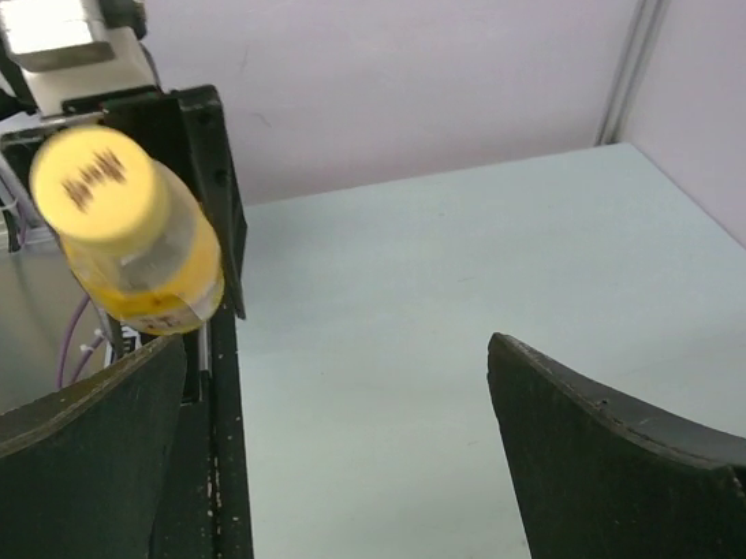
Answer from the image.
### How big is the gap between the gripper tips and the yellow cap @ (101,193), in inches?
The separation between the fingertips and the yellow cap @ (101,193) measures 3.6 in.

